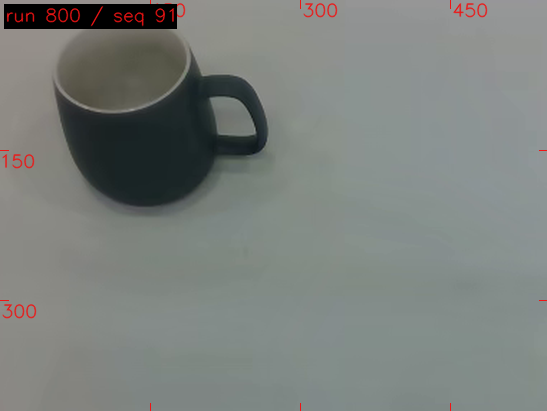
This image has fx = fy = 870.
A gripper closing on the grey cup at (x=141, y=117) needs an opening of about 9.4cm.
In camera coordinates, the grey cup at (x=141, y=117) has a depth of 49.8cm.
